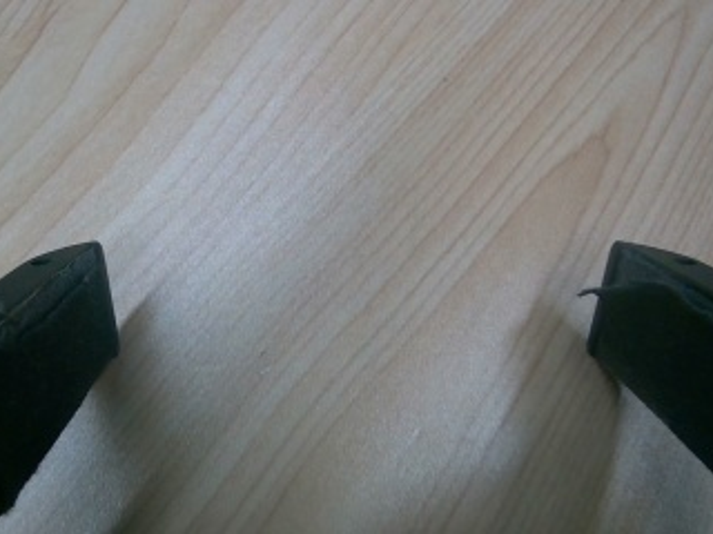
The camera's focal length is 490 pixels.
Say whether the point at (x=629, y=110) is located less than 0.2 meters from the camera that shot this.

yes

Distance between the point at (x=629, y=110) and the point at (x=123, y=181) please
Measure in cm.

12.1 centimeters

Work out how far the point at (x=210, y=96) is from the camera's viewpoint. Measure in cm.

11.6 centimeters

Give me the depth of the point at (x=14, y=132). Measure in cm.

10.8 centimeters

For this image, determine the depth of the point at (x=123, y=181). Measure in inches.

4.1 inches

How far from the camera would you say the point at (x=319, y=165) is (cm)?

11.0 centimeters

